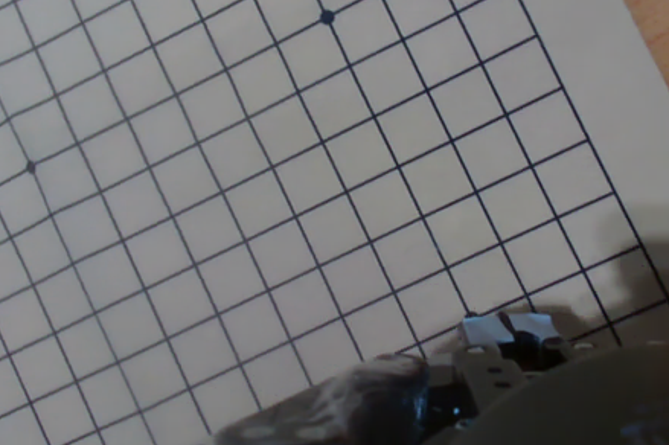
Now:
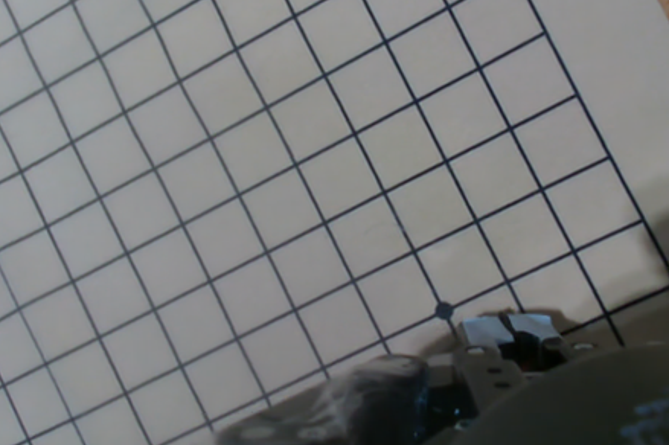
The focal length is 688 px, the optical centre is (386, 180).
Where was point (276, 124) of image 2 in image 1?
[330, 156]
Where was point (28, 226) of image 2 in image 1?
[105, 240]
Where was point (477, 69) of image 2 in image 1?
[504, 115]
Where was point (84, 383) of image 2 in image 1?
[152, 379]
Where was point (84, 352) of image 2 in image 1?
[153, 352]
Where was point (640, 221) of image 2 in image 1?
[639, 246]
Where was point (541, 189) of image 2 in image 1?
[556, 218]
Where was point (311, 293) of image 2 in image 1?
[357, 302]
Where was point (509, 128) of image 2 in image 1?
[530, 166]
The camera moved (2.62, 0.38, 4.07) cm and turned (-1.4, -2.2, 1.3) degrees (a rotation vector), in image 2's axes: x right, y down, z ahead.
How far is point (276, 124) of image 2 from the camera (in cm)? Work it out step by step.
Match in image 1: (330, 156)
Lens distortion: small
Corrected for the turn = (330, 156) rotated by (1.4, 2.2, -1.3) degrees = (356, 140)
Disparity in x = 356 − 276 = 80 px
Pixels from centre = 356 − 386 = -30 px
Depth = (focal length × move right − pixels from centre × move ahead) / disparity = (688 × 2.62 − (-30) × 4.07) / 80 = (1802.56 − (-122.1)) / 80 = 1924.66 / 80 = 24.1 cm
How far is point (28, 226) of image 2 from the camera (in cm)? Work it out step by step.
Match in image 1: (105, 240)
Lens distortion: small
Corrected for the turn = (105, 240) rotated by (1.4, 2.2, -1.3) degrees = (137, 228)
Disparity in x = 137 − 28 = 109 px
Pixels from centre = 137 − 386 = -249 px
Depth = (focal length × move right − pixels from centre × move ahead) / disparity = (688 × 2.62 − (-249) × 4.07) / 109 = (1802.56 − (-1013.43)) / 109 = 2815.99 / 109 = 25.8 cm
